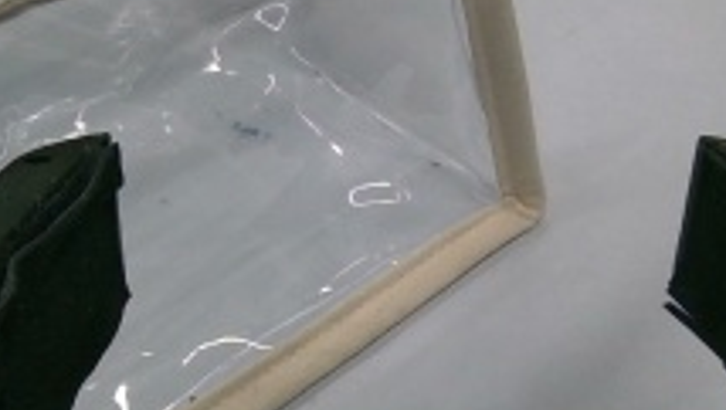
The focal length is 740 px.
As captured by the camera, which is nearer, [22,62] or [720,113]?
[720,113]

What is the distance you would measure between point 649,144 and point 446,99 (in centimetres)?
6.2

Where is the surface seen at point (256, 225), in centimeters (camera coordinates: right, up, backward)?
(-2.9, -0.6, -20.3)

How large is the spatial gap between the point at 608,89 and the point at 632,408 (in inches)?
4.29

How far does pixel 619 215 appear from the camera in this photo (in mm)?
189

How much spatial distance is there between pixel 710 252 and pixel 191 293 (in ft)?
0.427

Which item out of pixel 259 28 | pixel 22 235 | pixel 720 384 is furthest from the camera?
pixel 259 28

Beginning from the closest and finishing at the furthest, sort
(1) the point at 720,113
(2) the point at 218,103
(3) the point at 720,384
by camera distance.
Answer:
(3) the point at 720,384
(1) the point at 720,113
(2) the point at 218,103

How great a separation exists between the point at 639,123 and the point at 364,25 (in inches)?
4.22

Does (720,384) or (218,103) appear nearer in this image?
(720,384)

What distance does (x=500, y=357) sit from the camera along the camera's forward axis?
16.3cm

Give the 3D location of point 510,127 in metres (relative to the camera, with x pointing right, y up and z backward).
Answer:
(0.036, 0.019, -0.180)

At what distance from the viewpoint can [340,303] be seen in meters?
0.181

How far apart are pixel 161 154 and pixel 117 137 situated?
0.021 metres

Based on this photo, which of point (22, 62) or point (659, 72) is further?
point (22, 62)

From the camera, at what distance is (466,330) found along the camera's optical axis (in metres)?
0.169

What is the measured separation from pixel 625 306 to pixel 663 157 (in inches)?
2.12

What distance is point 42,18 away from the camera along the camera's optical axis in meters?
0.311

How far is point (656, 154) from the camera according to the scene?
0.664 ft

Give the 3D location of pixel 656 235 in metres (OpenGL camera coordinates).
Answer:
(0.072, -0.007, -0.182)

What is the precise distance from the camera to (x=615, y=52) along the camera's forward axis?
0.239 m

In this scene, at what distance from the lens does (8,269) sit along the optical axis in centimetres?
7.3

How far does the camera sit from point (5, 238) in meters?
0.075
